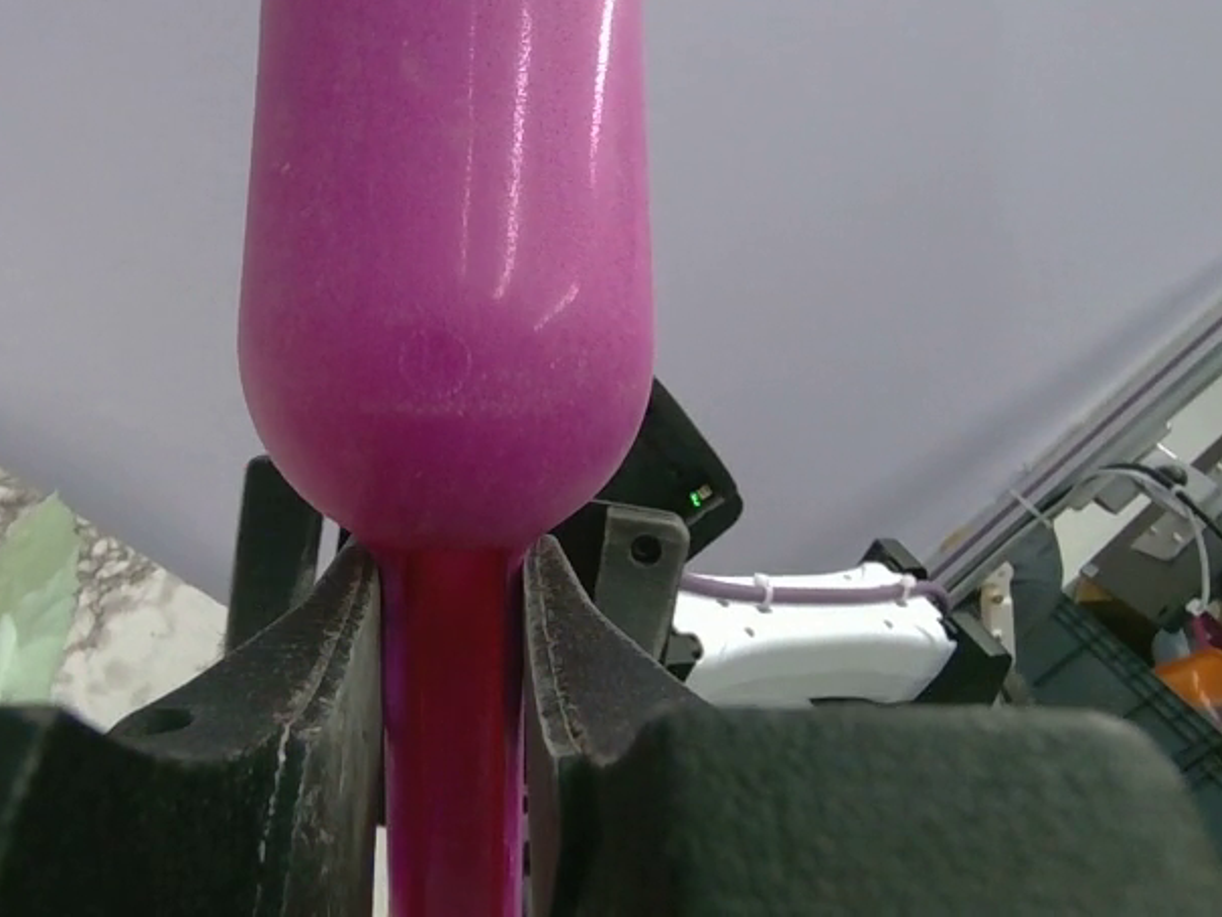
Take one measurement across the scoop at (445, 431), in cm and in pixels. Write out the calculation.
Physical span ≈ 4.9 cm
Edges: (259, 431), (636, 431)
Span in the image = 636 - 259 = 377 px
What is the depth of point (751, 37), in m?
0.625
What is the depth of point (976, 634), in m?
0.454
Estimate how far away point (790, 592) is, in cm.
43.2
